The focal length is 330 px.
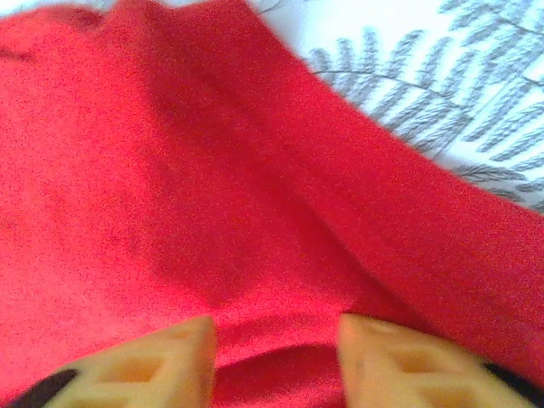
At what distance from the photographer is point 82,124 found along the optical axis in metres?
0.104

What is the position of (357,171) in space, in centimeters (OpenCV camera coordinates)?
(2.1, -0.8, 8.2)

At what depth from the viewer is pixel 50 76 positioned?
0.337 ft

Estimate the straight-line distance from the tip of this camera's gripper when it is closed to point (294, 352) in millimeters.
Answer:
12

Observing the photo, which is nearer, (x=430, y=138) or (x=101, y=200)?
(x=430, y=138)

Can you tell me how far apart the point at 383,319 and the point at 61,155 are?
4.39 inches

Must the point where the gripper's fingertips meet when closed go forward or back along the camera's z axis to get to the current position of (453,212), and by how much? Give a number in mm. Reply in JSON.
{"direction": "back", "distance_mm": 17}

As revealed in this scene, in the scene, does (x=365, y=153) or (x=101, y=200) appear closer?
(x=365, y=153)

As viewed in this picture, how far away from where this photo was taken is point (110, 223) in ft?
0.350

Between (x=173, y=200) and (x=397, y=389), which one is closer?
(x=397, y=389)

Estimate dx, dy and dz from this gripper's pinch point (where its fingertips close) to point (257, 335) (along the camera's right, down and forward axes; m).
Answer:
(-0.006, 0.004, 0.007)

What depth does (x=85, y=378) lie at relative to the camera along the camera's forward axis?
0.062 m

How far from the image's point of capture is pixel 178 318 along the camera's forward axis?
10.8 cm

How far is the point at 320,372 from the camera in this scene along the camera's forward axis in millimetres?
95

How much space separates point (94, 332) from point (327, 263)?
9.1 centimetres

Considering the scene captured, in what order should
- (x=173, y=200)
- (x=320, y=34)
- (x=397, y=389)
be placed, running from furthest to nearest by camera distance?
1. (x=173, y=200)
2. (x=320, y=34)
3. (x=397, y=389)

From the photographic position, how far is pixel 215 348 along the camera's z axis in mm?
91

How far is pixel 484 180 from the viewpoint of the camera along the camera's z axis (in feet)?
0.244

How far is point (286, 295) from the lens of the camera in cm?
9.4

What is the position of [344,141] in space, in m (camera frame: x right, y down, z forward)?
(0.017, -0.015, 0.082)

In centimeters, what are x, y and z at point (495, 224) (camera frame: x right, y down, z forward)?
(5.0, 0.5, 7.4)

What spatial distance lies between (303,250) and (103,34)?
3.26 inches

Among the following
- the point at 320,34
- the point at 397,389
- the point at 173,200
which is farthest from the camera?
the point at 173,200

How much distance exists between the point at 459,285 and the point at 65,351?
0.140m

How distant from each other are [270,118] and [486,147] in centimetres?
5.1

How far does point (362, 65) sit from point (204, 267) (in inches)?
2.80

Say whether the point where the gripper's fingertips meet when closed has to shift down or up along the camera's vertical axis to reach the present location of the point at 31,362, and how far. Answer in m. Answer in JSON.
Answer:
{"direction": "down", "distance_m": 0.029}
